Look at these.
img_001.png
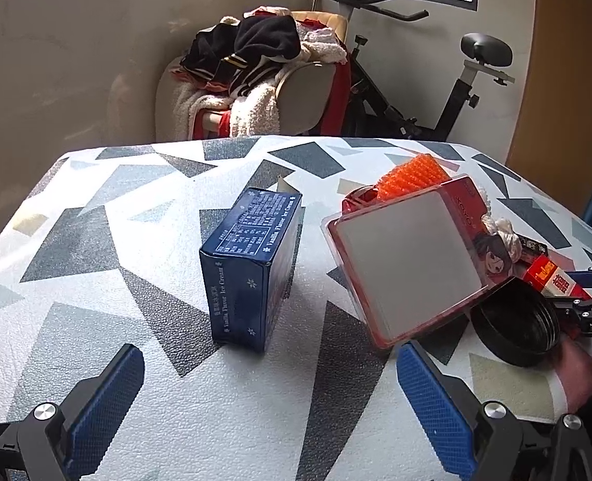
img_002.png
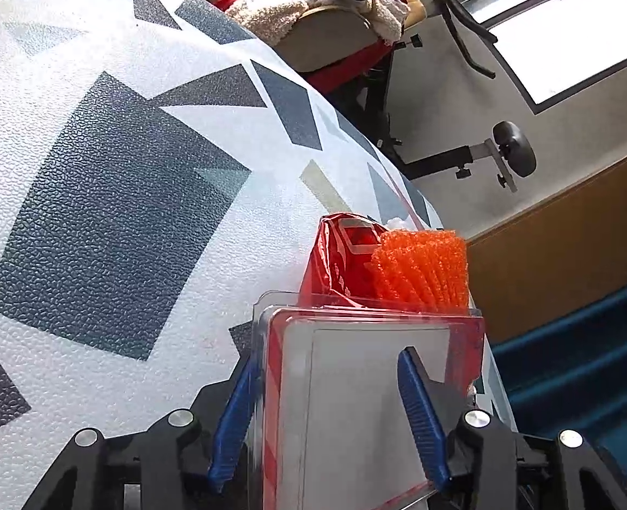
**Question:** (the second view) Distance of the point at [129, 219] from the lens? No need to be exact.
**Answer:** The camera is separated from the point at [129, 219] by 129 mm.

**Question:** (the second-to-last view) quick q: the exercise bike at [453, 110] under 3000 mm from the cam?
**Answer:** yes

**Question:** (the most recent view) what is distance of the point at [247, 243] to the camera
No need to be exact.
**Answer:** Measured from the camera, the point at [247, 243] is 183 mm away.

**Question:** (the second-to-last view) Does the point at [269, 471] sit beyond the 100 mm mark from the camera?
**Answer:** yes

